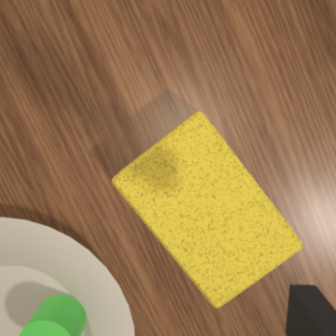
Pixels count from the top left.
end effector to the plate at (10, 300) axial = 124 millimetres.
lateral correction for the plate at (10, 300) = Left.
